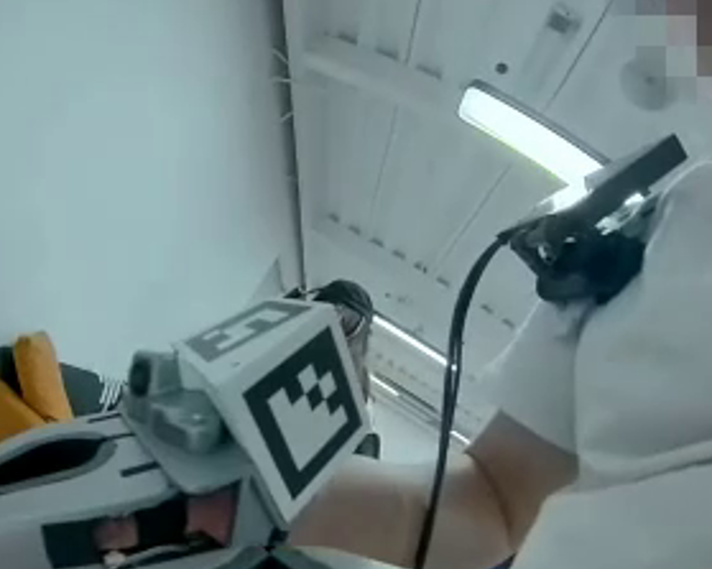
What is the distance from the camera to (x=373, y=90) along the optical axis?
6.035ft

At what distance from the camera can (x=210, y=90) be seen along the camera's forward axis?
1.581 m

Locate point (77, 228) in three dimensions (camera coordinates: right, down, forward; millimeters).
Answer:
(-1023, -254, 1226)

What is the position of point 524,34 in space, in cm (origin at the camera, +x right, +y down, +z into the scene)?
(67.5, -97.8, 141.5)

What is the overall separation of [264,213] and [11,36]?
1.950m

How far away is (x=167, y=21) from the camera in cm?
118.2

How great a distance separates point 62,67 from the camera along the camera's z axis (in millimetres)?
901

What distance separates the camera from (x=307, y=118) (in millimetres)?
2284

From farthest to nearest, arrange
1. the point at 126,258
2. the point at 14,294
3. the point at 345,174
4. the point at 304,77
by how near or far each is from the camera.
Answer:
the point at 345,174 → the point at 304,77 → the point at 126,258 → the point at 14,294

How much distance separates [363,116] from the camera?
2207 mm

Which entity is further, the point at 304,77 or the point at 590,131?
the point at 304,77

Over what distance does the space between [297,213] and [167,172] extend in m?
1.607

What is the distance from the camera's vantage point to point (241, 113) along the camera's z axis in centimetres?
187.0

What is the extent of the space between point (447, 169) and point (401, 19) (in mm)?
861

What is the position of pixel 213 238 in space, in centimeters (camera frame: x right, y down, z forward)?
(-83.2, -29.3, 219.4)

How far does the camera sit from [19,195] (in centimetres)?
93.5

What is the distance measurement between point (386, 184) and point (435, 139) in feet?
1.907

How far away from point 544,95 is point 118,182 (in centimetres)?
177.0

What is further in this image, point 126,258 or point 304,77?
point 304,77

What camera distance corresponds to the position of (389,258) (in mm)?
3282

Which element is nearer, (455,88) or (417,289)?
(455,88)

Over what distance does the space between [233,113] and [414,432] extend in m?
4.654

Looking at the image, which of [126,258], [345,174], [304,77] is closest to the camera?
[126,258]
